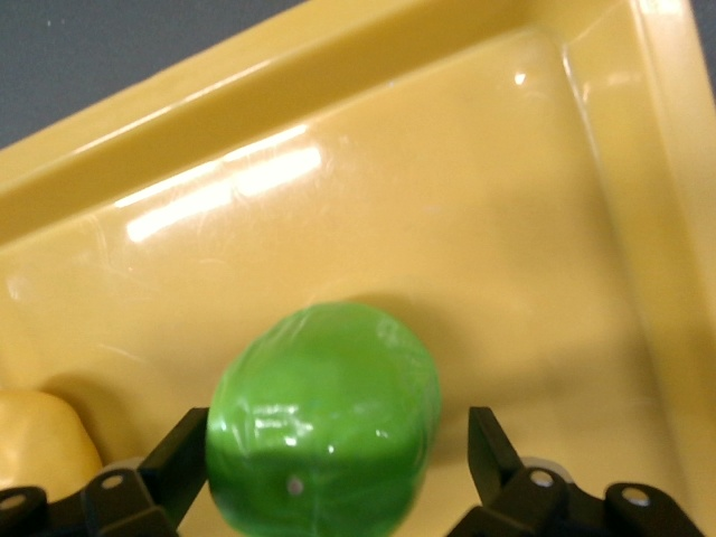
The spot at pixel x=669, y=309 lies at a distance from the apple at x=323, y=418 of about 12.2 centimeters.
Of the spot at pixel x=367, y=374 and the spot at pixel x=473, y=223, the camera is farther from the spot at pixel x=473, y=223.
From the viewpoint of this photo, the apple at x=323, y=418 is 11.8 centimeters away.
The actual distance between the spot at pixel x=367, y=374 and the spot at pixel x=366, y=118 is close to 9.4 centimeters.
